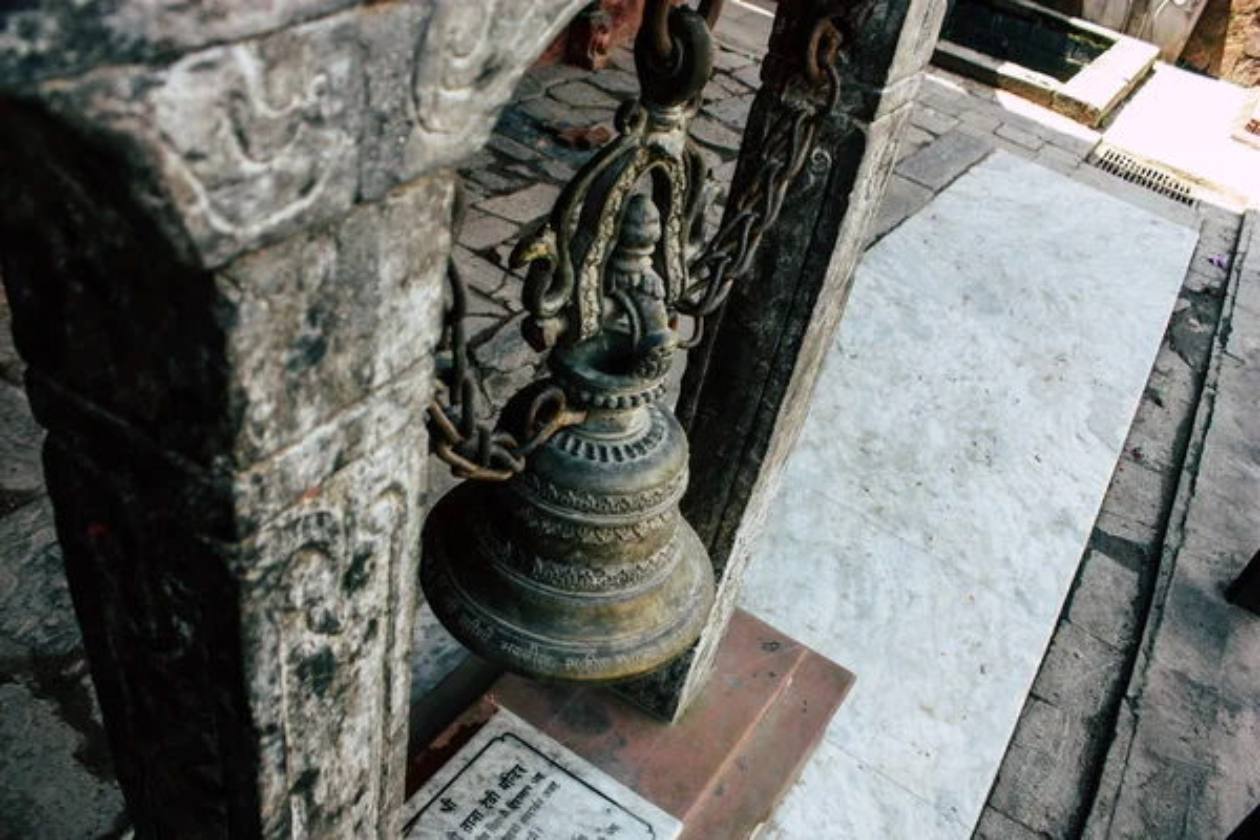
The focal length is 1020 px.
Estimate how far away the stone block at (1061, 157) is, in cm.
739.1
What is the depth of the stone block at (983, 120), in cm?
767.6
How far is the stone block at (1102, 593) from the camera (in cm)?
391.0
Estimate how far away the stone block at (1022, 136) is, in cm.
758.6
